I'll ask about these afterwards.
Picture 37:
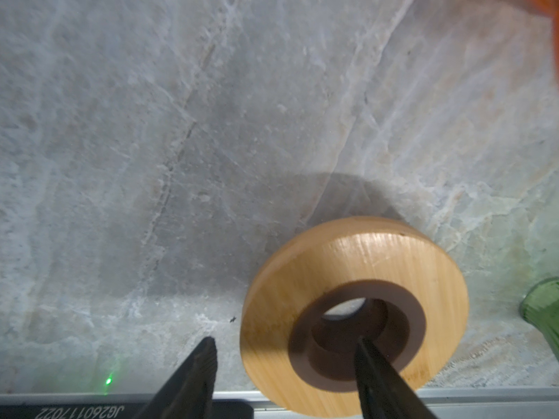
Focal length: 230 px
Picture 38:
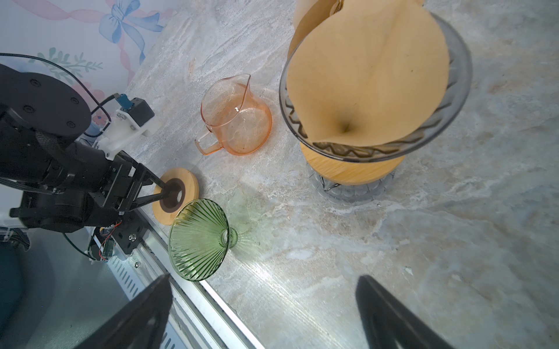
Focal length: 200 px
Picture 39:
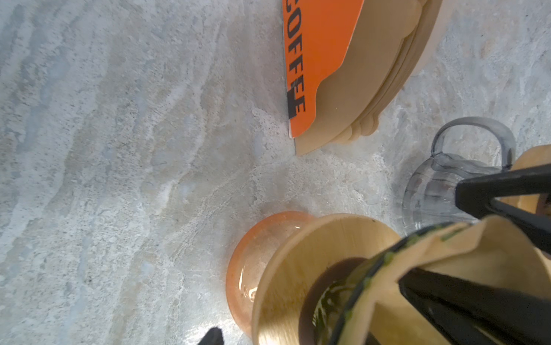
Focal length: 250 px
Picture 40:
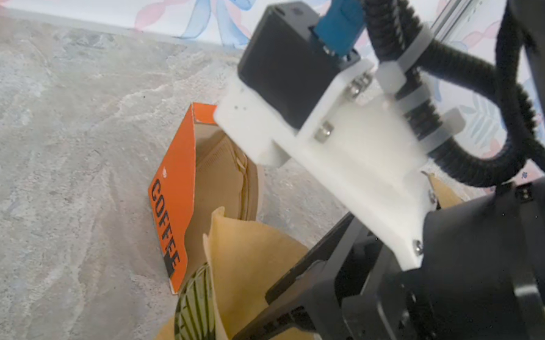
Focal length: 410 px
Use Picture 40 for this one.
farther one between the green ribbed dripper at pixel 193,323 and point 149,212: point 149,212
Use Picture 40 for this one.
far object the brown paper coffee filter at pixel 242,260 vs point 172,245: point 172,245
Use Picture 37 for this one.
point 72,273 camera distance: 11.0 cm
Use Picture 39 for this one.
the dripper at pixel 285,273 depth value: 11.3 cm
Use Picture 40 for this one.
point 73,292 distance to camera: 34.4 cm
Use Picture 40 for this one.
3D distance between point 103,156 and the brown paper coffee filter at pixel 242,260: 28.2 cm
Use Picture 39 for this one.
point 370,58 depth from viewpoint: 18.1 cm
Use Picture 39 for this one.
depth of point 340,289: 11.2 cm
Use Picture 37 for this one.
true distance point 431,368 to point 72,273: 17.3 cm
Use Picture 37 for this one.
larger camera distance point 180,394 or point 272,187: point 272,187
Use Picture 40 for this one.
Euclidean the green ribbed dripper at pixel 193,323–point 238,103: 10.6 cm
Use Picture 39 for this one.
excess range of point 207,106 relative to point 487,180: 9.3 cm
